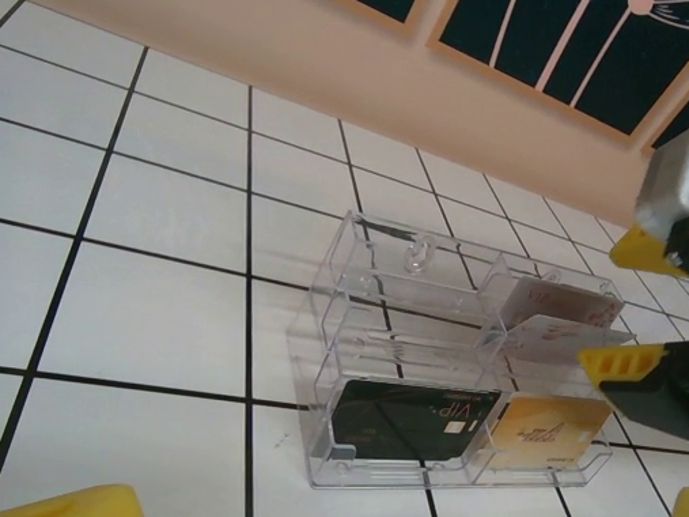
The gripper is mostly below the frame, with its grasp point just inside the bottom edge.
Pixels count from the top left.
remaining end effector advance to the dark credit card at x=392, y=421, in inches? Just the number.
6.2

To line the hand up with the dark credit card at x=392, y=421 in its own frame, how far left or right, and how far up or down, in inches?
left: 0.2; down: 4.0

